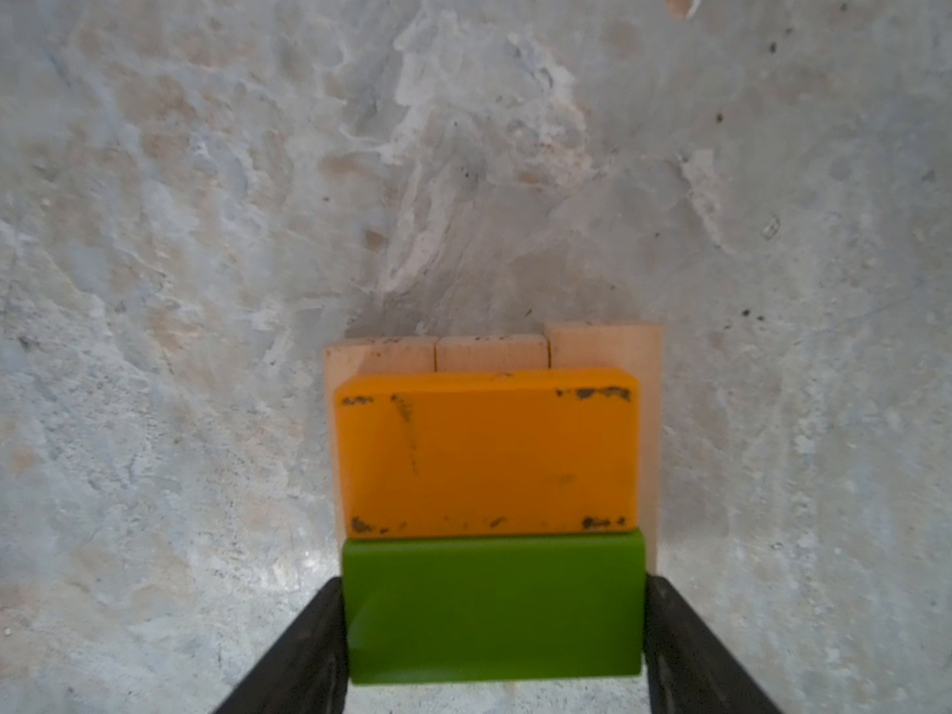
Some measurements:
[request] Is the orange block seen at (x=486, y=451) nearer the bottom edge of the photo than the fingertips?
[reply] no
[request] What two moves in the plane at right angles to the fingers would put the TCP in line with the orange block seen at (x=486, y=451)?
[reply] 0.1 cm to the left, 3.4 cm up
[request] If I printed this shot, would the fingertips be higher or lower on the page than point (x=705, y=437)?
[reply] lower
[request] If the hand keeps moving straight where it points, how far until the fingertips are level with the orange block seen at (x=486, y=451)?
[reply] about 0.5 cm
